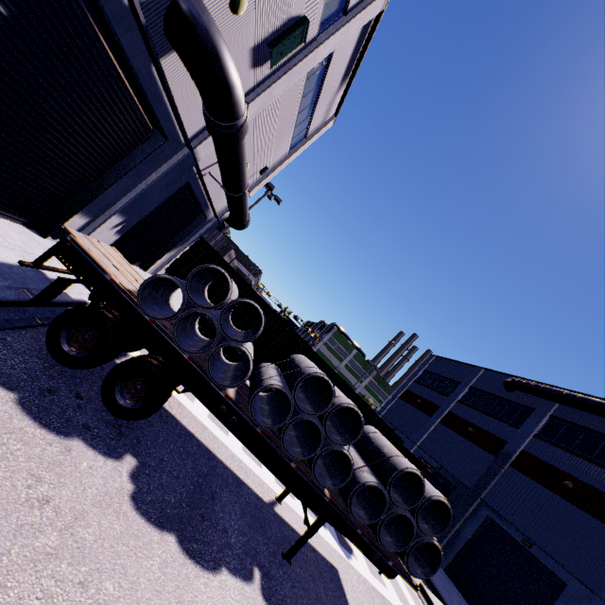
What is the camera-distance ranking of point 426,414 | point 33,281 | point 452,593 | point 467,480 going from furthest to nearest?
point 426,414 → point 467,480 → point 452,593 → point 33,281

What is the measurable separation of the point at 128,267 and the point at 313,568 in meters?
7.99

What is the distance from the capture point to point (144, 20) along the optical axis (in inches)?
213

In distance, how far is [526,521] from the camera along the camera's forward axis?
58.2 feet

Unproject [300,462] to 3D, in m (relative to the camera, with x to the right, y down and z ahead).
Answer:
(-0.05, 3.31, 6.24)

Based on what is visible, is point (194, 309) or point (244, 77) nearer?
point (194, 309)

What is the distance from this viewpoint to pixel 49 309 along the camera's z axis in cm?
606

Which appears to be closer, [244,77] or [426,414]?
[244,77]

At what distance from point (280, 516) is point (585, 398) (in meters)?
22.1

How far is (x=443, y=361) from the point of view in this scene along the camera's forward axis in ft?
117

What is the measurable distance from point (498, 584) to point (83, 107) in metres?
27.2

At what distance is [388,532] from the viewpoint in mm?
6664

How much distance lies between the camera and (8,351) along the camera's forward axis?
452 cm

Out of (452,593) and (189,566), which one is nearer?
(189,566)

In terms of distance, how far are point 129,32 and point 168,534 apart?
8.55m

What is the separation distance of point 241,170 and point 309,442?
358 inches

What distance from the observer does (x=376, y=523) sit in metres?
6.23

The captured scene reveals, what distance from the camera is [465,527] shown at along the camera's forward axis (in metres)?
19.9

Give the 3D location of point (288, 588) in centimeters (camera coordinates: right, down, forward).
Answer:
(-25, 518, 548)

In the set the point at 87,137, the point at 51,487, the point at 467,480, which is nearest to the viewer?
the point at 51,487

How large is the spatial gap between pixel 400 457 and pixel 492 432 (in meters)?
22.4

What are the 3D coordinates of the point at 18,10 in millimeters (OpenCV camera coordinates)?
(-4244, -4357, 4520)

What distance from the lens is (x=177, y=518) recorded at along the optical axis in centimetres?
462
